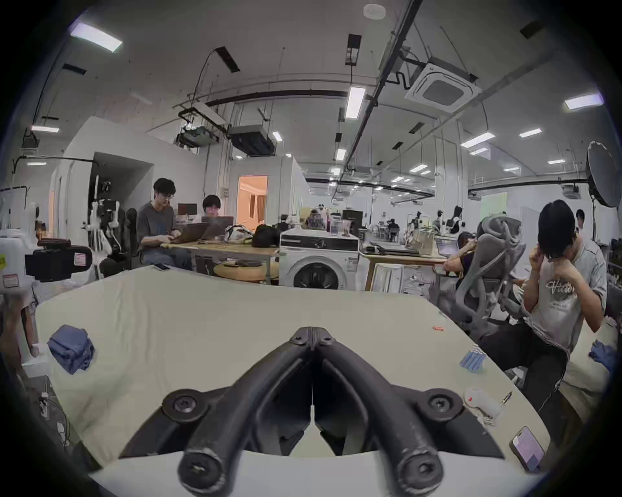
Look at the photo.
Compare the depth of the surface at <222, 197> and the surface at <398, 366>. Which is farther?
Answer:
the surface at <222, 197>
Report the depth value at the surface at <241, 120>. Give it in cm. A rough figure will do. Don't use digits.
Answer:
five hundred thirty-three centimetres
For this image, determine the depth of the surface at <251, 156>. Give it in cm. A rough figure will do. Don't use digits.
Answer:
five hundred eighty-three centimetres
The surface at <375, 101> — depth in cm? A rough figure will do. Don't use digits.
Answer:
two hundred ninety centimetres
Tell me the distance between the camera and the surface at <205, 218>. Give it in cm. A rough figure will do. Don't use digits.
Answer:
one hundred fifty centimetres
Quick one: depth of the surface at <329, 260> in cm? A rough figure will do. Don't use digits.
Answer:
one hundred thirty-four centimetres
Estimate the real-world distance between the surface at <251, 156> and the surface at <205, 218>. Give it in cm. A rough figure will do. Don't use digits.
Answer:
five hundred forty-one centimetres
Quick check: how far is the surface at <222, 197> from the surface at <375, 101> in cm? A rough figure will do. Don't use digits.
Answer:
five hundred forty centimetres
